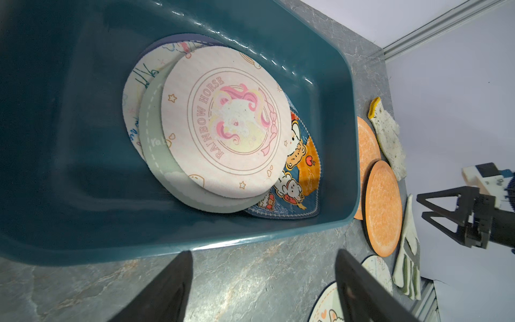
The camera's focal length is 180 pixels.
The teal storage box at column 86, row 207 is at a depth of 154 millimetres.
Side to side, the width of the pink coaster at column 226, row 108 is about 170 millimetres.
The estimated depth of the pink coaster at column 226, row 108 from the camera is 216 millimetres.
